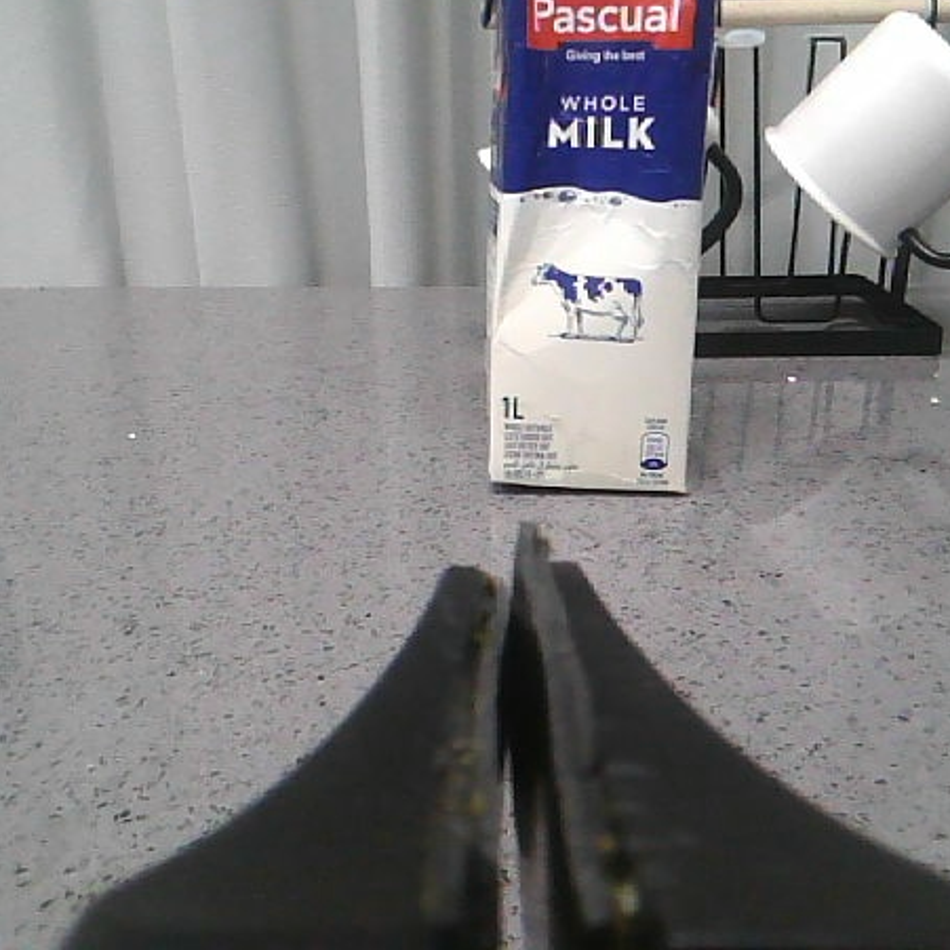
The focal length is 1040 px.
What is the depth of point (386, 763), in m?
0.073
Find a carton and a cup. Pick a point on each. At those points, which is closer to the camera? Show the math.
Carton: pixel (603, 53), depth: about 33.9 cm
Cup: pixel (904, 123), depth: about 49.0 cm
Depths: 33.9 < 49.0
Closer: carton
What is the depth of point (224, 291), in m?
0.714
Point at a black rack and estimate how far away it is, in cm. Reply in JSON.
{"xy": [833, 312], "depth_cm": 59.5}
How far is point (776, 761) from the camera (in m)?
0.252
